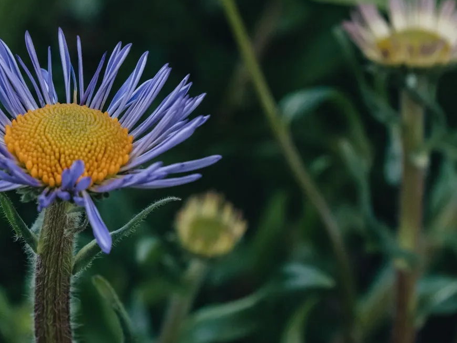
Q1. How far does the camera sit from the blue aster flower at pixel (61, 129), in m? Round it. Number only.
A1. 0.24

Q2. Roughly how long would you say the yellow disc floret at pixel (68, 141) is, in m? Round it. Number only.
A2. 0.02

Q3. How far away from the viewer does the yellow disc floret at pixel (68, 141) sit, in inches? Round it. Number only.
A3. 9

